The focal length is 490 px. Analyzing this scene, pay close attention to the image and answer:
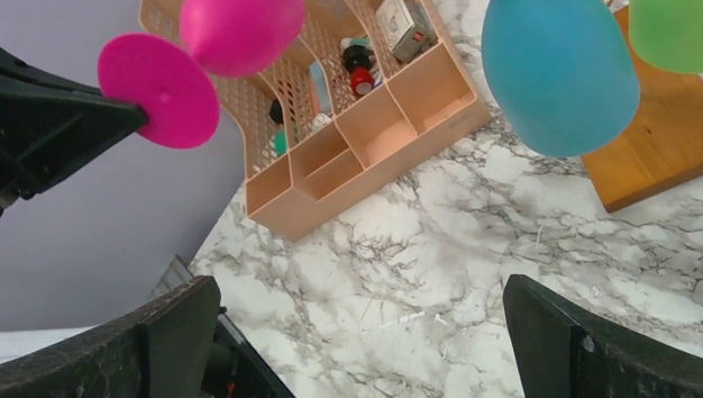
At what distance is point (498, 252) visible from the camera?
1.628ft

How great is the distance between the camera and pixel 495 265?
0.491 metres

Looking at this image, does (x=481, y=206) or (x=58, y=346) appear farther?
(x=481, y=206)

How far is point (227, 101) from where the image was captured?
0.759 metres

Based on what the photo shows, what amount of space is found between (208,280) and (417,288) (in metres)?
0.419

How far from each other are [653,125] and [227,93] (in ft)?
1.919

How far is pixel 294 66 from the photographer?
2.746 ft

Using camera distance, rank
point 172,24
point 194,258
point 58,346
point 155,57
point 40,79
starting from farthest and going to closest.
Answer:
1. point 194,258
2. point 172,24
3. point 40,79
4. point 155,57
5. point 58,346

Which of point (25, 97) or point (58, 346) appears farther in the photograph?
point (25, 97)

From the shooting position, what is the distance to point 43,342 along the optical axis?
1.759ft

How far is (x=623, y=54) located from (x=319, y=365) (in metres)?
0.459

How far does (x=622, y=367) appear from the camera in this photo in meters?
0.074

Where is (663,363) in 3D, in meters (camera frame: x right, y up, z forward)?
(0.051, -0.027, 0.074)

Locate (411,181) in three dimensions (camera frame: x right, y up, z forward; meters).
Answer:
(0.077, 0.021, 0.617)

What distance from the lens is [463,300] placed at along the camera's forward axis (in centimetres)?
49.6

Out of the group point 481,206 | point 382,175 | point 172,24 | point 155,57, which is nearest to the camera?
point 155,57

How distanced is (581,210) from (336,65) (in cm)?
43.2

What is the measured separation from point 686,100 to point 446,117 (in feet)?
0.882

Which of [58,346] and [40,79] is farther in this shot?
[40,79]

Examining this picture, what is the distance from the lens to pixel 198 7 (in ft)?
1.146

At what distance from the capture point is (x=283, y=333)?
25.11 inches

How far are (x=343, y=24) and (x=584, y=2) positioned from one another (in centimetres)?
60.3

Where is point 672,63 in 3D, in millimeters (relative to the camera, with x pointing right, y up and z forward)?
(189, 80, 278)
